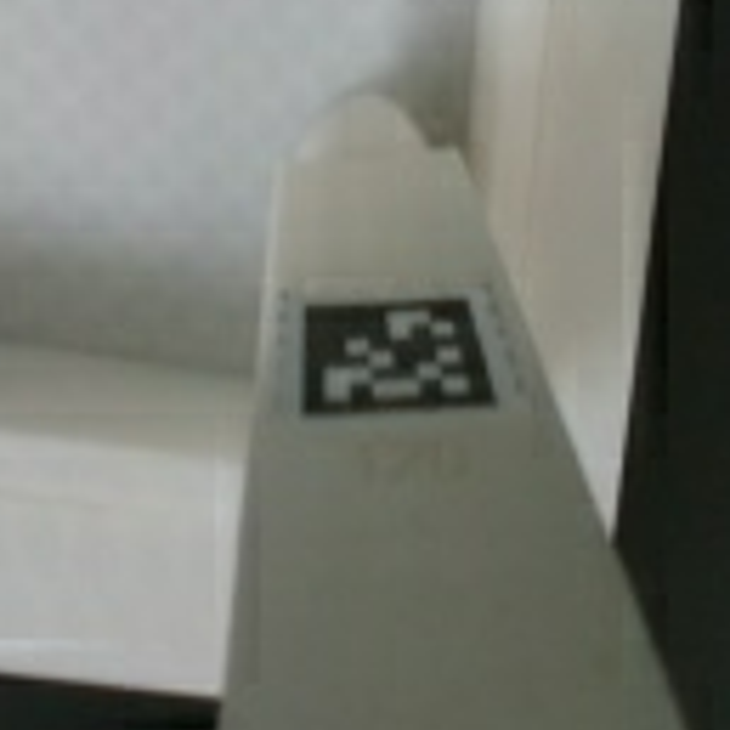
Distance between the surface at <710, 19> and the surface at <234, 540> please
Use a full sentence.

In the real scene, the surface at <710, 19> and the surface at <234, 540> are separated by 10.9 centimetres, point to point.

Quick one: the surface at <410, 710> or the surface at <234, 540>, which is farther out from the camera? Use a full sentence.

From the camera's viewpoint, the farther of the surface at <234, 540> and the surface at <410, 710> is the surface at <234, 540>.

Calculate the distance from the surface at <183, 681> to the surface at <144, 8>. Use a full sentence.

As the crow flies, the surface at <183, 681> to the surface at <144, 8> is 7.3 centimetres.

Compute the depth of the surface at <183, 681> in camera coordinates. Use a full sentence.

From the lens, the surface at <183, 681> is about 16.9 centimetres away.

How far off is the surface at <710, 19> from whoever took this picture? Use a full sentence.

The surface at <710, 19> has a depth from the camera of 18.0 centimetres.

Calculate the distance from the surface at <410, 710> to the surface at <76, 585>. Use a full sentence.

The surface at <410, 710> and the surface at <76, 585> sit about 11.4 centimetres from each other.

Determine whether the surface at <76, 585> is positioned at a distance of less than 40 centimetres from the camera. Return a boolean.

true

